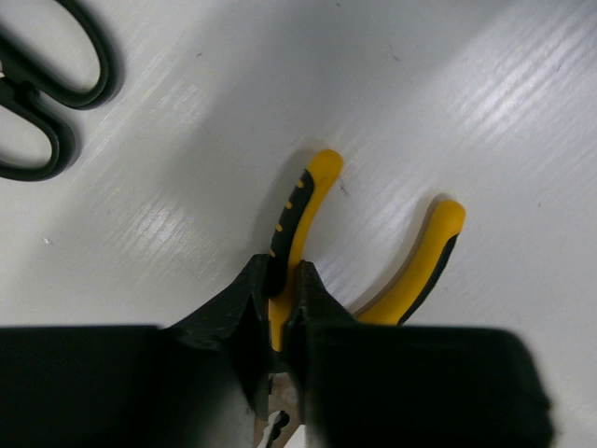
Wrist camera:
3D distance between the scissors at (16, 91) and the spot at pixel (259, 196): 85 mm
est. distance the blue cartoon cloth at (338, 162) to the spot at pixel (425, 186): Not in frame
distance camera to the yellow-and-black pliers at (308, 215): 140 mm
